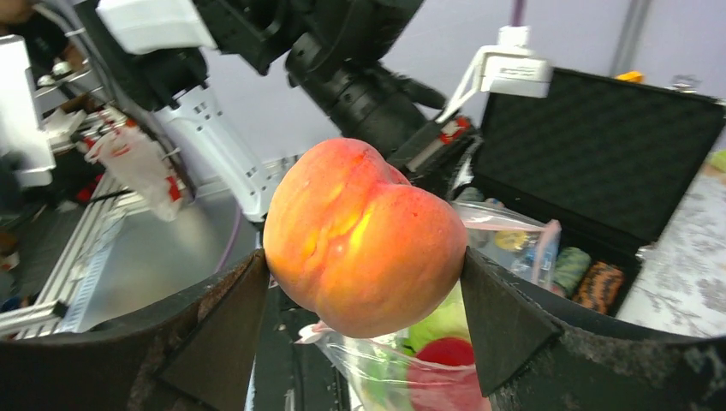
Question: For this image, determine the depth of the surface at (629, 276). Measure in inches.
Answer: 19.4 in.

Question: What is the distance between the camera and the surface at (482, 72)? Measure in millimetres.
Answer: 235 mm.

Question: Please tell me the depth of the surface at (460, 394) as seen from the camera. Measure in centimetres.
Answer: 27.0 cm.

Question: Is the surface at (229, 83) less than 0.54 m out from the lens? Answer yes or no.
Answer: No.

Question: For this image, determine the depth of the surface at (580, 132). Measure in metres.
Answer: 0.538 m.

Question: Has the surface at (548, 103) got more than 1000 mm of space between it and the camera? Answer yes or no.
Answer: No.

